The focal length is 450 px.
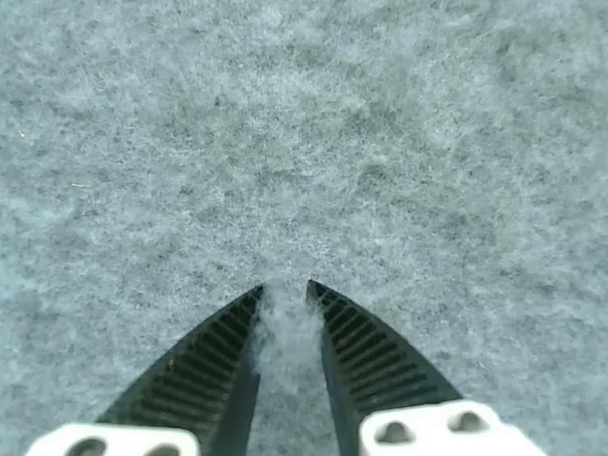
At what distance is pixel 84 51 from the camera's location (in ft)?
0.464

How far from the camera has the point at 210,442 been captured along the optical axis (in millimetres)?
75

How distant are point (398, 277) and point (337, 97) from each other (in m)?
0.057

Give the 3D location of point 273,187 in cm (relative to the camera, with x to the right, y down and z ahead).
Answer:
(-0.9, -1.2, 13.7)

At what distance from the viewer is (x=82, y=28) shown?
14.2cm

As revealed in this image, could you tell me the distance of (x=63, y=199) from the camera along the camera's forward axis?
0.139 m

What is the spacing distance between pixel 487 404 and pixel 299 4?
13.1cm

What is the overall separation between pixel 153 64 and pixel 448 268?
4.29 inches

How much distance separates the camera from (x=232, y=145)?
138 mm

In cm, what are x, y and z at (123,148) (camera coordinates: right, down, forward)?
(-5.5, -2.4, 13.9)

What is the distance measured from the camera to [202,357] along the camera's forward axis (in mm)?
100

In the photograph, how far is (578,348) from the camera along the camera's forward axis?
0.430 ft

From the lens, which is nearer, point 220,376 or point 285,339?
point 220,376

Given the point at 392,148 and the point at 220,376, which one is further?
the point at 392,148

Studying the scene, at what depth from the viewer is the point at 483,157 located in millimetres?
136

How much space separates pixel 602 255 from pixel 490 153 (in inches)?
1.71

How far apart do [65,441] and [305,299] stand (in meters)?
0.075

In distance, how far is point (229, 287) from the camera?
0.136 m

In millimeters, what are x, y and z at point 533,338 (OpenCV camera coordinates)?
(66, 32, 132)
